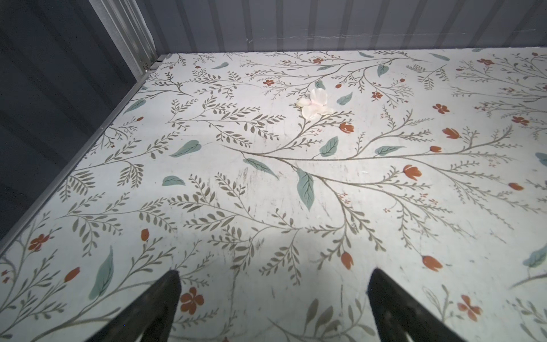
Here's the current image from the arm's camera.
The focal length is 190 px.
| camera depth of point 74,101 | 26.1 centimeters |
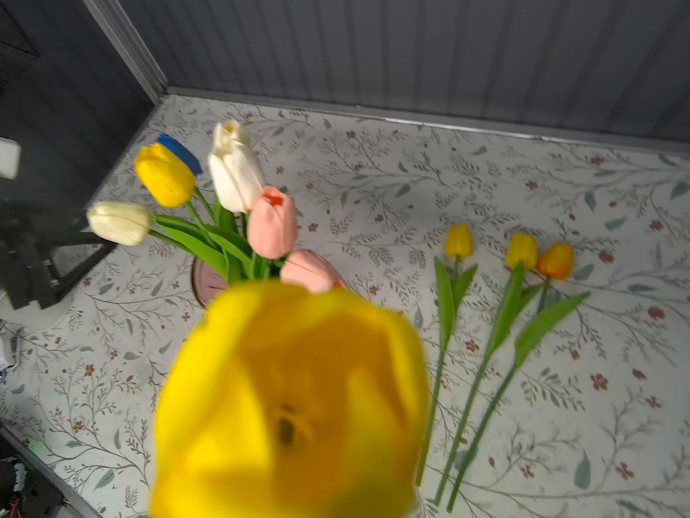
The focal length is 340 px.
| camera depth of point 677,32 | 44.0 centimeters |
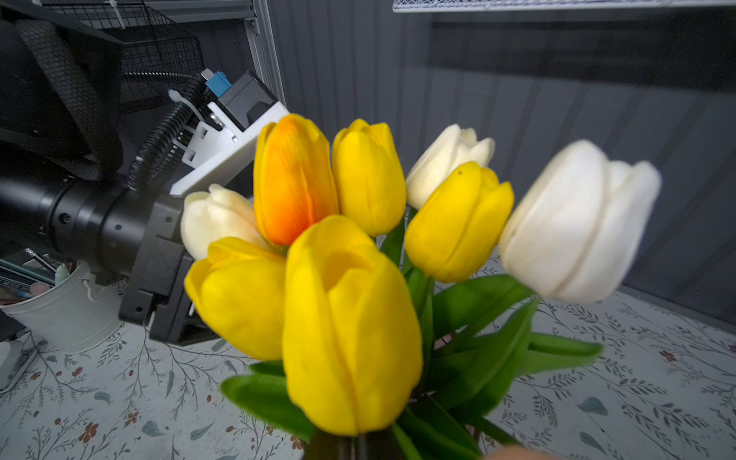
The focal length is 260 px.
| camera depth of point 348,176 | 10.6 centimeters |
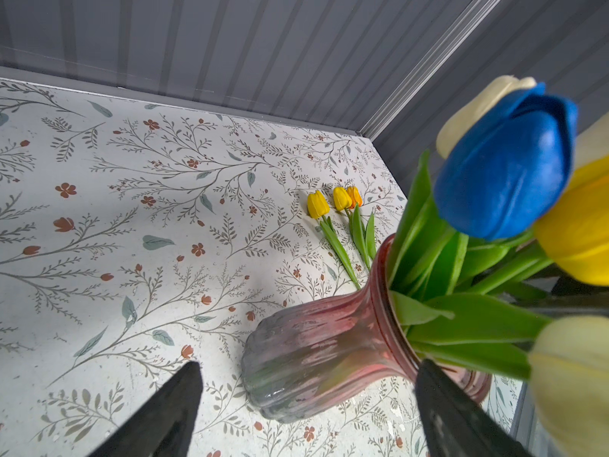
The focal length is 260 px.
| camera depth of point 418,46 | 60.4 centimeters |
